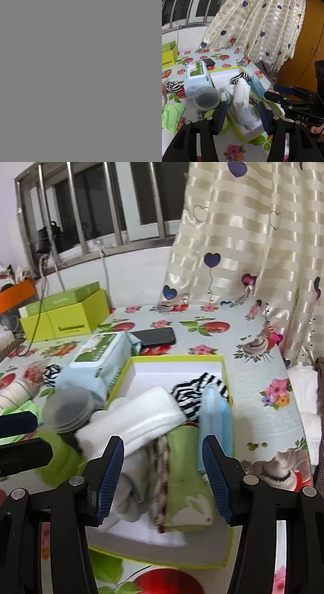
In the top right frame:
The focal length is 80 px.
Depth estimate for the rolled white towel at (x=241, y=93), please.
Depth: 0.191 m.
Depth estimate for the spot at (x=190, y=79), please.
Depth: 0.192 m.
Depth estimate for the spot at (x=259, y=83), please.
Depth: 0.257 m.
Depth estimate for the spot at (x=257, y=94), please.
Depth: 0.255 m.
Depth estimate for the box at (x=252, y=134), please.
Depth: 0.173 m.
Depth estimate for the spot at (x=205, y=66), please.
Depth: 0.254 m.
